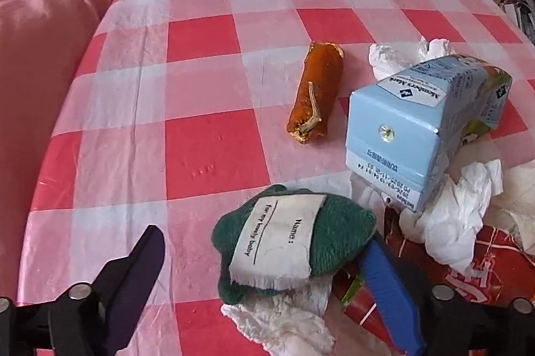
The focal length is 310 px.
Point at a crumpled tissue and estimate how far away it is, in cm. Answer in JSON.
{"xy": [296, 334], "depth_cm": 10.9}
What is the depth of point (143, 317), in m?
0.120
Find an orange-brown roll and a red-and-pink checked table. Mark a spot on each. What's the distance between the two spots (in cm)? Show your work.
Orange-brown roll: at (316, 92), depth ≈ 17.7 cm
Red-and-pink checked table: at (201, 135), depth ≈ 17.9 cm
Difference across the image ≈ 7.2 cm
Depth difference = 17.9 - 17.7 = 0.2 cm
Total distance = √(difference across the image² + depth difference²) = √(7.2² + 0.2²) = 7.2 cm
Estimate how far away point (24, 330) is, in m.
0.053
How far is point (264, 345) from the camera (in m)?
0.107
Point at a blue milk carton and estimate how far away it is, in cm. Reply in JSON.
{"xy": [415, 120], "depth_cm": 10.2}
